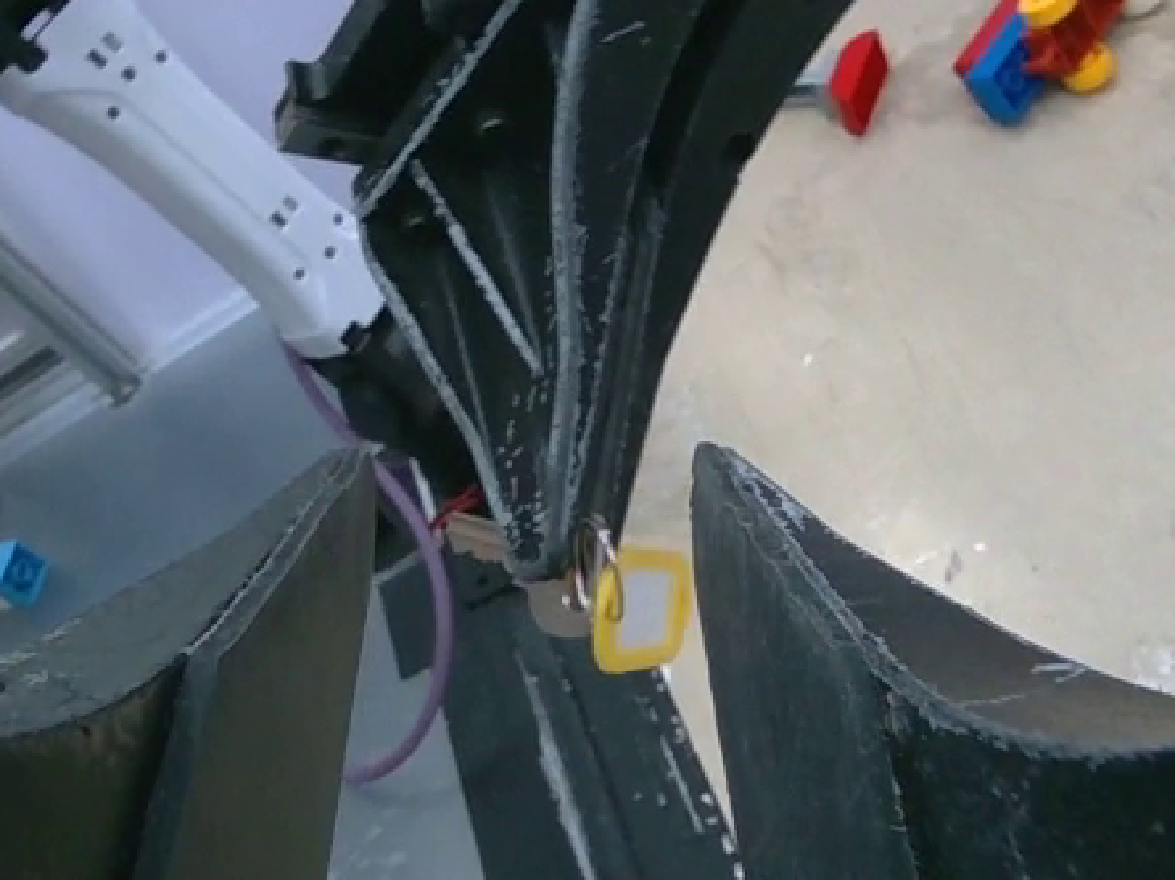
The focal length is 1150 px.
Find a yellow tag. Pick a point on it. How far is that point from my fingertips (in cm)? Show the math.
Where the fingertips would meet: at (521, 531), depth ≈ 14.8 cm
Yellow tag: at (642, 609), depth ≈ 19.8 cm
Forward = object depth − fingertip depth = 19.8 − 14.8 = 5.0 cm
Right of the fingertips ≈ 2.0 cm
Down from the fingertips ≈ 2.2 cm
Distance = √(forward² + right² + down²) = √(5.0² + 2.0² + 2.2²) = 5.8 cm
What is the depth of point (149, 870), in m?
0.07
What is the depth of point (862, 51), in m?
0.71
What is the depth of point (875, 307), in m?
0.62
